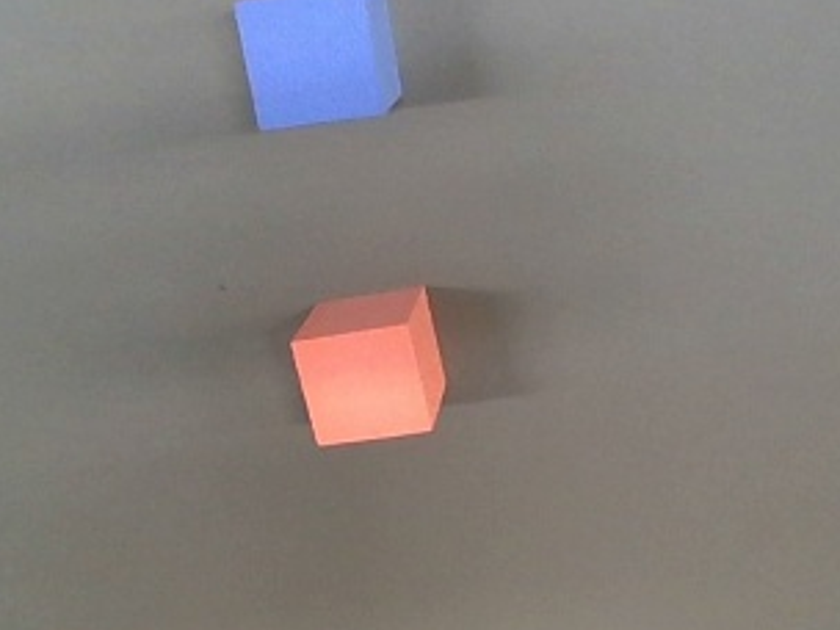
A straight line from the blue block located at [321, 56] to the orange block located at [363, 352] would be 0.15 meters long.
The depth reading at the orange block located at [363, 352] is 0.54 meters.
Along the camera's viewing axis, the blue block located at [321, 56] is 0.49 meters out.
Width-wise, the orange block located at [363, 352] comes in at 0.08 meters.
